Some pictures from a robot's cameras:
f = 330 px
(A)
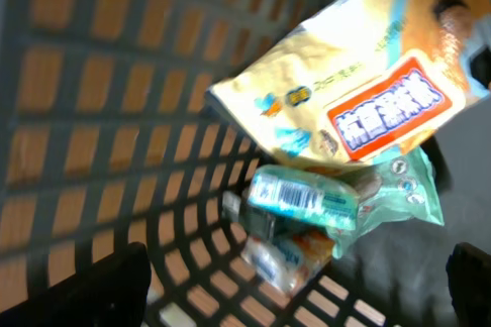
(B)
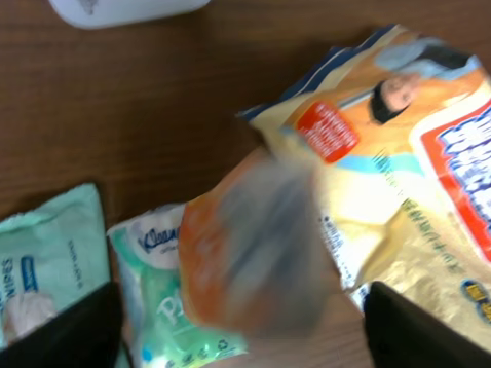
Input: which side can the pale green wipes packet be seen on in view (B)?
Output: left
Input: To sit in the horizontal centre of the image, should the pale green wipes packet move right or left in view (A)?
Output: left
